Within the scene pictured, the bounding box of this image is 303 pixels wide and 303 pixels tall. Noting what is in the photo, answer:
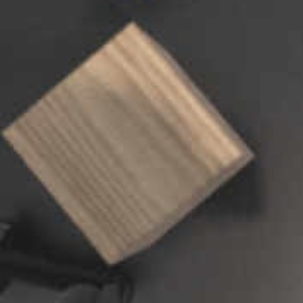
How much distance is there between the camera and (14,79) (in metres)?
0.23

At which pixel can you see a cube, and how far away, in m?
[127,144], 0.171 m

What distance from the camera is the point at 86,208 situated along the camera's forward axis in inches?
6.80

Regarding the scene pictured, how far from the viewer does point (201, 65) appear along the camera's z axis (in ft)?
0.69

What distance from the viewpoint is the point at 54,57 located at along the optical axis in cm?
22.3

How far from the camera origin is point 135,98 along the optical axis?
170 millimetres

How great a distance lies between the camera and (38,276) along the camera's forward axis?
20.5cm

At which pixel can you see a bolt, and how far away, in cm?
[5, 261], 20.8 cm

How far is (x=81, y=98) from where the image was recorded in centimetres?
17.4

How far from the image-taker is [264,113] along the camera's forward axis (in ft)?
0.68
